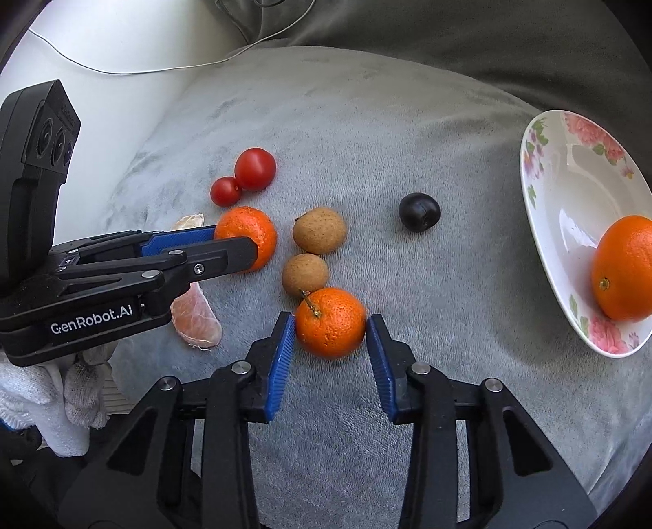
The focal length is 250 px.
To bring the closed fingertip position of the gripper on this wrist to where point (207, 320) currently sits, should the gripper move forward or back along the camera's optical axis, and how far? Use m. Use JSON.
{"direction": "forward", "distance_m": 0.019}

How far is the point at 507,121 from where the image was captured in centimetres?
14.0

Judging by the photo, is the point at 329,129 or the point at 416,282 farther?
the point at 329,129

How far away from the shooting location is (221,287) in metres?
0.162

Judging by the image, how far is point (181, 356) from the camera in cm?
15.4

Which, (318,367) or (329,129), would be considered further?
(329,129)

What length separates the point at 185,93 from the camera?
10.93 inches

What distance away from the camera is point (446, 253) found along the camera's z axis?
13.2 cm

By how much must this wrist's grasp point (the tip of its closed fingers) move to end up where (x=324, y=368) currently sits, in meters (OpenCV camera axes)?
(-0.003, 0.026, 0.001)

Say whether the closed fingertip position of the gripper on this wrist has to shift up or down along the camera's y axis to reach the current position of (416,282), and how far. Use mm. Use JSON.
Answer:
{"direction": "up", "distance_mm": 23}

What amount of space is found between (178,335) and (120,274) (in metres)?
0.113

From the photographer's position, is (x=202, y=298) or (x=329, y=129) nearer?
(x=202, y=298)

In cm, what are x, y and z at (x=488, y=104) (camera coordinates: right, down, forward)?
(13.4, -12.8, 14.8)

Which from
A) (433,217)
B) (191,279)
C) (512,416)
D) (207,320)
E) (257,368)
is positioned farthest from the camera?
(207,320)

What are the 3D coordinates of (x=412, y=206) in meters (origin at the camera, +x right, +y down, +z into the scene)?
(0.046, -0.028, 0.129)

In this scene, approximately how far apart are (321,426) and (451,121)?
0.222 metres

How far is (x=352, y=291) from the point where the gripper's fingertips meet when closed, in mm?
24

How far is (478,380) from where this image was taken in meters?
0.107

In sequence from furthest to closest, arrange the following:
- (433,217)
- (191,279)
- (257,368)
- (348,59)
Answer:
(348,59) → (433,217) → (191,279) → (257,368)

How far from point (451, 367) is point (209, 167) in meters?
0.243

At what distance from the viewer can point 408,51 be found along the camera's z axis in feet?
0.652

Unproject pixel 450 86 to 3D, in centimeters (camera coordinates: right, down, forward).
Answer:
(10.8, -15.0, 16.3)

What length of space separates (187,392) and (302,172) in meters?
0.154

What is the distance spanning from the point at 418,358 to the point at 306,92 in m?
0.233

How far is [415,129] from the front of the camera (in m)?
0.158

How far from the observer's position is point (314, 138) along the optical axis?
0.591 ft

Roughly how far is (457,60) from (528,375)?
11.27 inches
